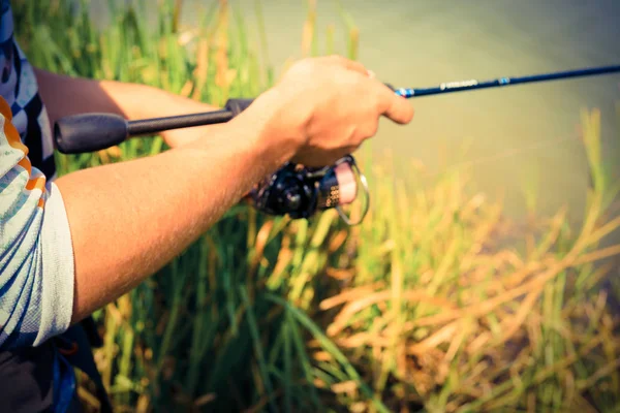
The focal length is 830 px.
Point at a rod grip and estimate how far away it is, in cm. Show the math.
Location: (89, 132)
Edge pixels: (54, 136), (127, 126)
Apparent size = sqrt((127 - 54)^2 + (136 - 126)^2) = 74 px
Physical size ≈ 6.6 cm
Depth = focal length * physical size / apparent size = 830 * 6.6 / 74 = 74.0 cm
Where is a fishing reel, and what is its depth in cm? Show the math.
Location: (311, 190)
Edge pixels: (245, 197), (367, 185)
Apparent size = sqrt((367 - 245)^2 + (197 - 185)^2) = 123 px
Physical size ≈ 12.8 cm
Depth = focal length * physical size / apparent size = 830 * 12.8 / 123 = 86.4 cm
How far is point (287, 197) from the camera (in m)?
0.855
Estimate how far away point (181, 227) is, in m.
0.644
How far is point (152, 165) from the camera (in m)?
0.647
